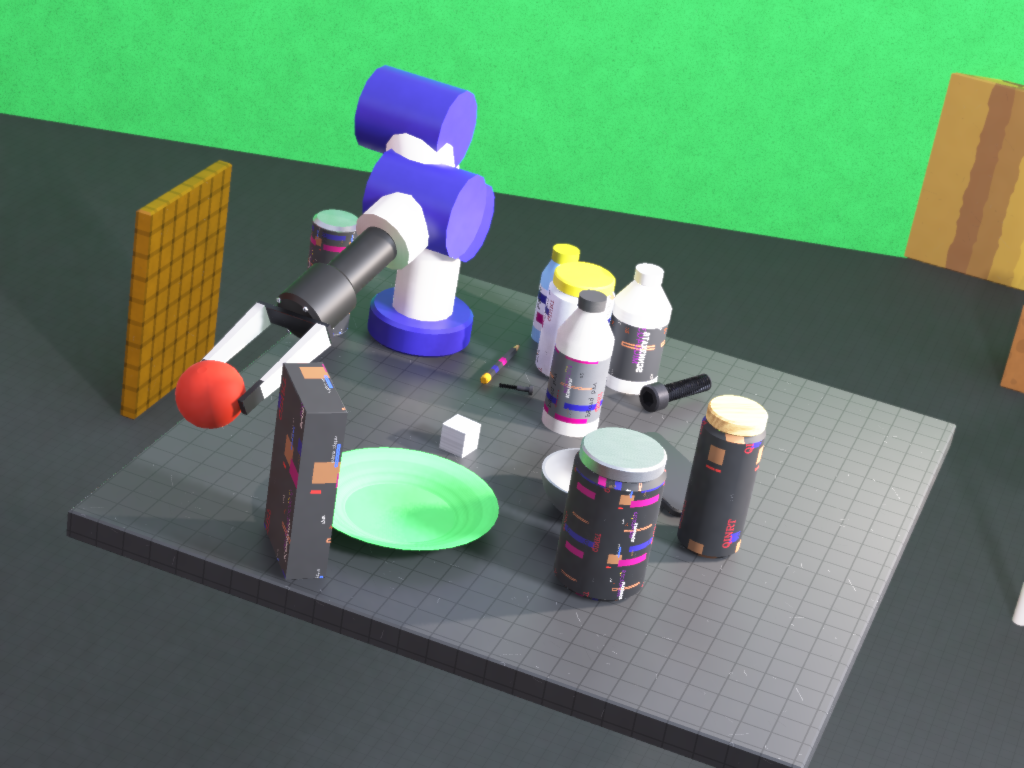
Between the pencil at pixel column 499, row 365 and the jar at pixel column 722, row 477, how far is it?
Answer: around 0.40 m
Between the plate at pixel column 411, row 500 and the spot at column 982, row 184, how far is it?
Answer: around 3.37 m
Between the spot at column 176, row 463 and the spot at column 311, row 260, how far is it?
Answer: around 0.35 m
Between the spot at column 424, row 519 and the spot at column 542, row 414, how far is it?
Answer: around 0.27 m
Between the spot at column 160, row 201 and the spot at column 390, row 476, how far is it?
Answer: around 1.88 m
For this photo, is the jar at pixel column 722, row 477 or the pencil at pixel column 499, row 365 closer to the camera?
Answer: the jar
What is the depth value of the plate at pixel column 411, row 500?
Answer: around 2.06 m
